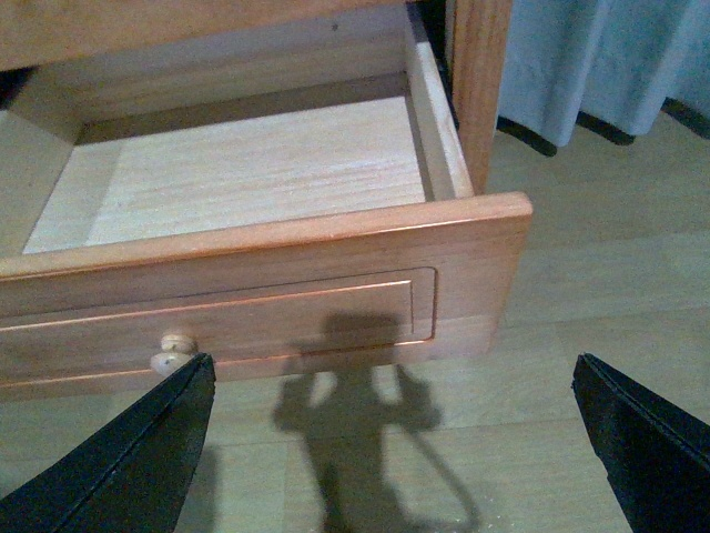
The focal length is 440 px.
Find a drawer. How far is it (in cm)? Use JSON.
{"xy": [247, 191], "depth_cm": 37.7}
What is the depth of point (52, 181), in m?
0.412
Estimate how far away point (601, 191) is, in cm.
71.8
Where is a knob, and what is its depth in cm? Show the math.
Position in the image: (179, 349)
Endpoints: (154, 370), (188, 336)
Size in the image = √((188 - 154)² + (370 - 336)²) = 48 px
Physical size ≈ 3.0 cm
Depth = focal length · physical size / size in the image = 440 · 3.0 / 48 = 27.5 cm
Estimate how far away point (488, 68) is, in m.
0.321
